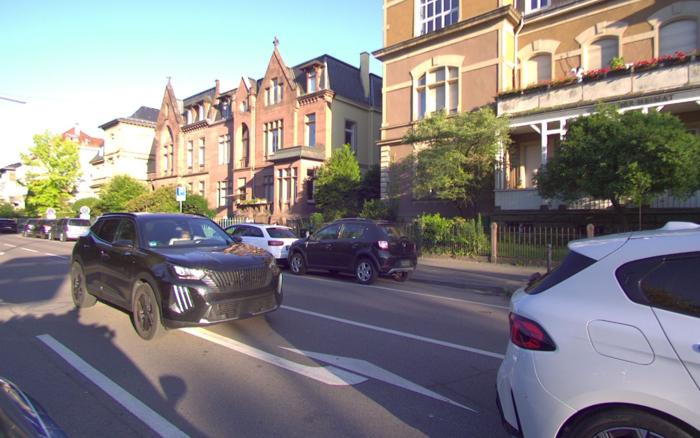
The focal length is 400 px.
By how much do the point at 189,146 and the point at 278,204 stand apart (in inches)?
712

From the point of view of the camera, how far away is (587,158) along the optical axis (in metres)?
12.1

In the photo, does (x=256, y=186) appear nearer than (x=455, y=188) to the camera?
No

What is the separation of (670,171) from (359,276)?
27.8ft

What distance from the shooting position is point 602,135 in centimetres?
1235

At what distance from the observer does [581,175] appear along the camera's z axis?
1257cm

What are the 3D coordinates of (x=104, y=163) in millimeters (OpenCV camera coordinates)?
(-33151, -7272, 54110)

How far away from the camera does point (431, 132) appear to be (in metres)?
16.4

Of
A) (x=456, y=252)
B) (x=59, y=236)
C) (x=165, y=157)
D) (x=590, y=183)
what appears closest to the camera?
(x=590, y=183)

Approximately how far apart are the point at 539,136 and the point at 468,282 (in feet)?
36.8

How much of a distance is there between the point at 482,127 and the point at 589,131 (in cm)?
360

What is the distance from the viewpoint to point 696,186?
1129cm

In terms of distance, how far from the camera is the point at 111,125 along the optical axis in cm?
5126

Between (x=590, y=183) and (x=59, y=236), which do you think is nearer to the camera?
(x=590, y=183)

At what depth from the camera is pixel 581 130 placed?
12476 millimetres

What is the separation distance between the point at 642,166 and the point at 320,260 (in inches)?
349

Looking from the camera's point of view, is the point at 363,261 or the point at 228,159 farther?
the point at 228,159

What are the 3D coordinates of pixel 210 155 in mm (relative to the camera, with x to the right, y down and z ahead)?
(-13067, -5764, 37348)

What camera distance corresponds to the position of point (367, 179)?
26592mm

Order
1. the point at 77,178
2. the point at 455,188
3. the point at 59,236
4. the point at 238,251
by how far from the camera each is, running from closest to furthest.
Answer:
the point at 238,251 < the point at 455,188 < the point at 59,236 < the point at 77,178

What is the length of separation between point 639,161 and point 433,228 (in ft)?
22.0

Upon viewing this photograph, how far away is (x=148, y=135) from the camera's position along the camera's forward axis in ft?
176

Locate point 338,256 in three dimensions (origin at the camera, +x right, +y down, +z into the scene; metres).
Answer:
(-0.30, 0.94, 10.34)
